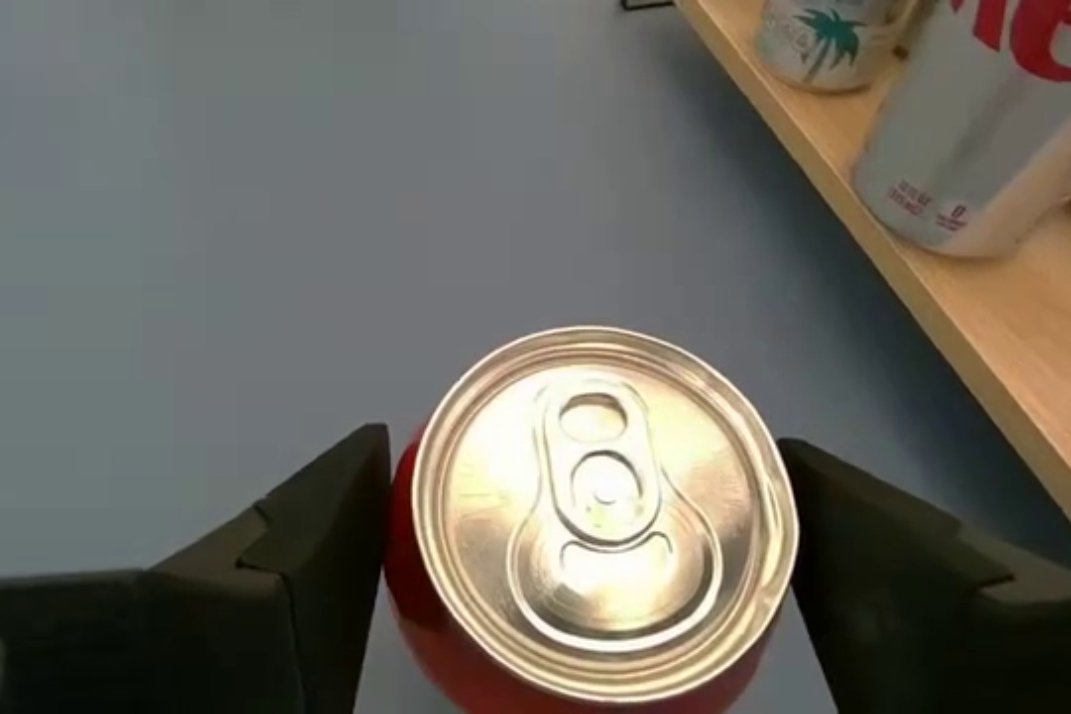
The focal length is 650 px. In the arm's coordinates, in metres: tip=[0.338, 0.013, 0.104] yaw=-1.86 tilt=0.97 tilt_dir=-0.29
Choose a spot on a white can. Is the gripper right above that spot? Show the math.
White can: pixel (826, 38)
Spot straight below the gripper: (593, 469)
Offset right in the image: about 0.105 m
Offset up in the image: about 0.198 m
Image right, in the arm's axes = (cos(yaw), sin(yaw)) = (cos(-1.86), sin(-1.86)) = (-0.285, -0.958)
Image up, in the arm's axes = (-sin(yaw), cos(yaw)) = (0.958, -0.285)
Move = offset right * image right + offset up * image up = 0.105 * (-0.285, -0.958) + 0.198 * (0.958, -0.285) = (0.160, -0.157) m
New position = tip + move = (0.338, 0.013) + (0.160, -0.157) = (0.498, -0.144) m
Distance to move = sqrt(0.160^2 + (-0.157)^2) = 0.224 m
Lined up (within 0.02 m)? 0.224 >= 0.02, so no
